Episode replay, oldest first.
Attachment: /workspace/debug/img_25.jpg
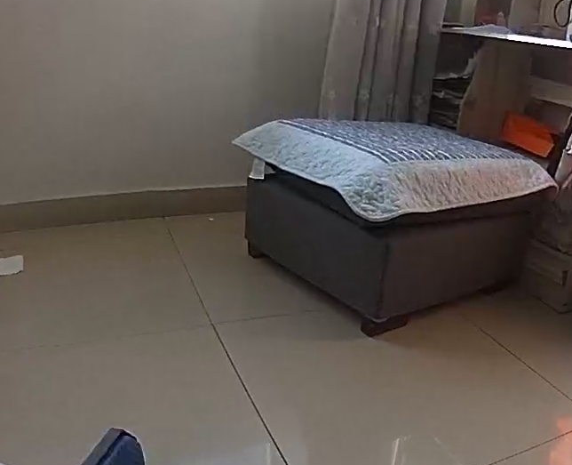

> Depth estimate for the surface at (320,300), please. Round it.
1.3 m
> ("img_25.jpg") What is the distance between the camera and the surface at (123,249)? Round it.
1.6 m
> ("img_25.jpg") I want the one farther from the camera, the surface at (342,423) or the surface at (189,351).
The surface at (189,351)
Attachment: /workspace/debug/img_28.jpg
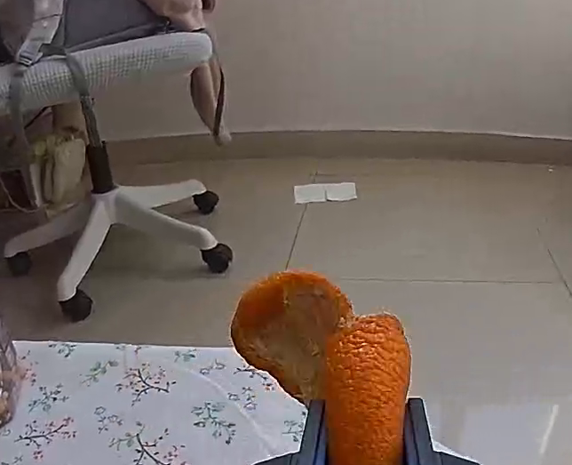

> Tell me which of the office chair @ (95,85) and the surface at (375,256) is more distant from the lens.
The surface at (375,256)
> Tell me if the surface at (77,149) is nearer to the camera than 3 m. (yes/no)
Yes
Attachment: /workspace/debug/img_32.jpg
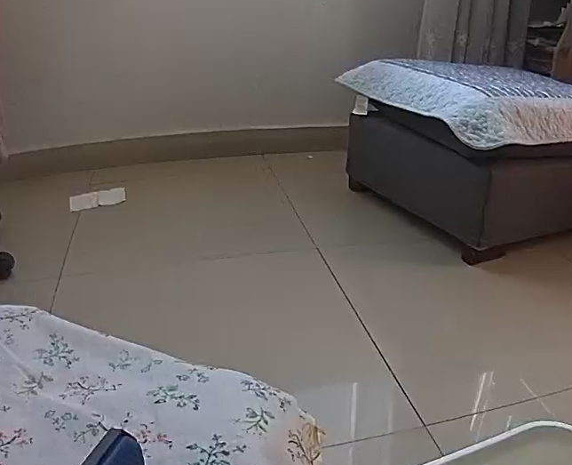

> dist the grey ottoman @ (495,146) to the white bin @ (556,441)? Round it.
0.7 m
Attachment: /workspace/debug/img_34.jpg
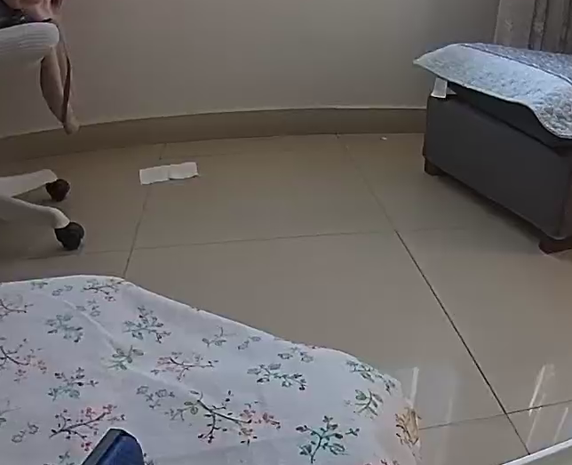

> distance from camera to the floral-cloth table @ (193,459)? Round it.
0.3 m
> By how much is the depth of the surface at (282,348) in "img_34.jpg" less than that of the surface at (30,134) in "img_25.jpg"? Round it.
1.2 m
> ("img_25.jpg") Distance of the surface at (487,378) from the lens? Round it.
1.0 m
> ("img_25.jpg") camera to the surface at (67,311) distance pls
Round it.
1.2 m
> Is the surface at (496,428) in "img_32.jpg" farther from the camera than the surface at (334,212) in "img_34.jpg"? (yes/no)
No
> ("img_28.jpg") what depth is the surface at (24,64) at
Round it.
0.8 m
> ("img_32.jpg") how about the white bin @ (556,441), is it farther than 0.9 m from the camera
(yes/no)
No
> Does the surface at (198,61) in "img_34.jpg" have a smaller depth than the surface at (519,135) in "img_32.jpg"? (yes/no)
No
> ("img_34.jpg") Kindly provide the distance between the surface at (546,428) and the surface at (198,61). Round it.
1.5 m
